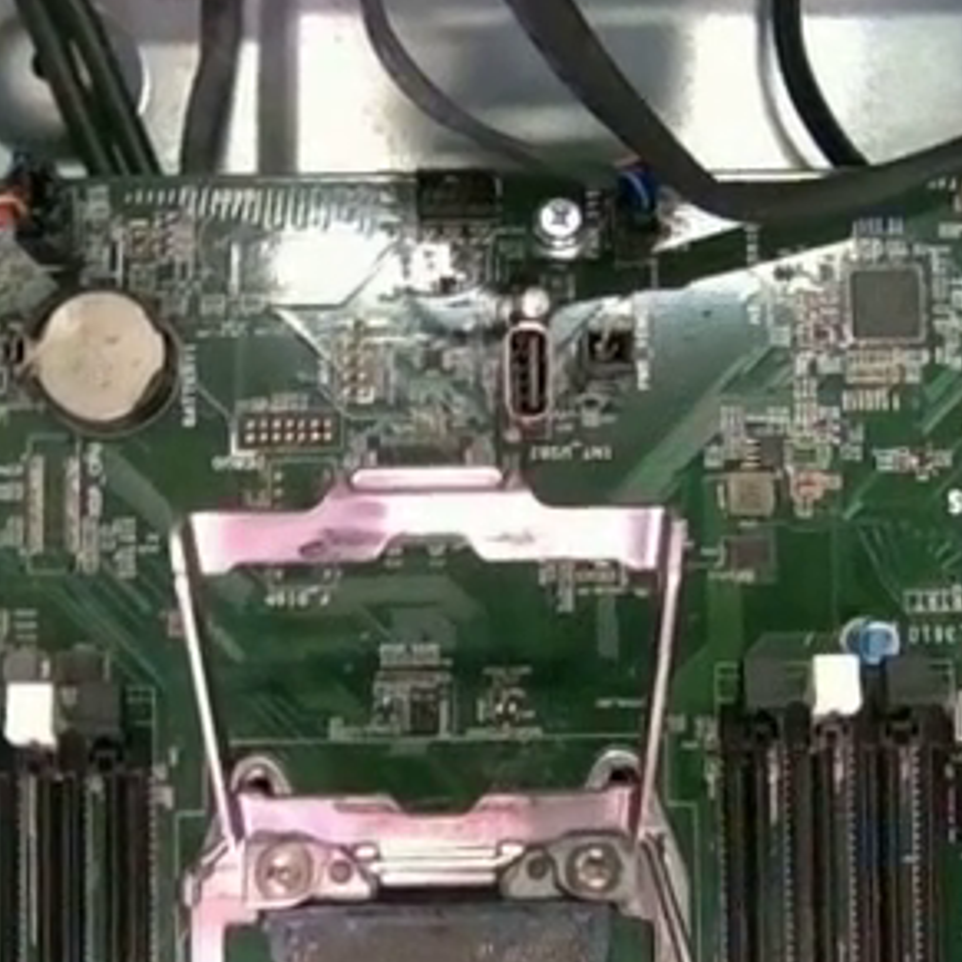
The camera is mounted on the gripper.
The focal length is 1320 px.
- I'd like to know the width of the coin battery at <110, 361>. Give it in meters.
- Something like 0.024 m.
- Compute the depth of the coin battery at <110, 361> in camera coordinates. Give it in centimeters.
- Approximately 20.0 cm.
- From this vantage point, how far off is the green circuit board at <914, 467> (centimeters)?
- Close to 20.7 cm.
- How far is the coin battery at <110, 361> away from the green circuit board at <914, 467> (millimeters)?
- My estimate is 126 mm.
